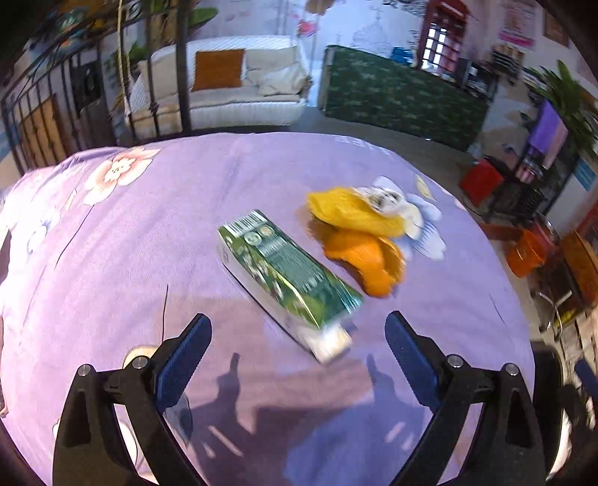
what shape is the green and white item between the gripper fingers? it's a long rectangular box shape.
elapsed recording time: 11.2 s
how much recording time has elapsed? 11.2 seconds have elapsed.
Estimate the camera's range to the green carton at pixel (288, 269). Answer in a sentence. I'd estimate 161 millimetres.
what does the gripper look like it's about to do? pick up the carton
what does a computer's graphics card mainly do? it handles the work of drawing images and video for the screen.
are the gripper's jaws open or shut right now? wide open
How far is the point at (272, 352) from me, looking through this camera? Tell me briefly. 159 millimetres, roughly.
